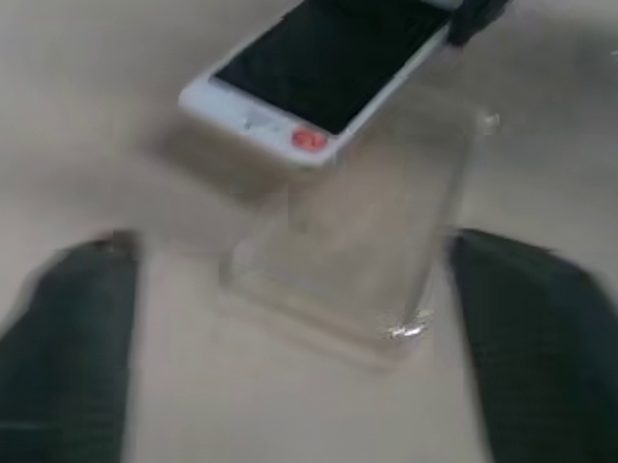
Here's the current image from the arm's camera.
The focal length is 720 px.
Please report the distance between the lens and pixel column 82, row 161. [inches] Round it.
9 inches

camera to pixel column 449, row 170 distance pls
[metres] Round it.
0.26 metres

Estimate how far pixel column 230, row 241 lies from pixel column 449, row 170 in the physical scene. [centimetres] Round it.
9 centimetres

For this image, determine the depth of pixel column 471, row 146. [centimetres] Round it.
27 centimetres

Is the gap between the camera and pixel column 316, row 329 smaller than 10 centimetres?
no

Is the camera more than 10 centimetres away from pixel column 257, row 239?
yes

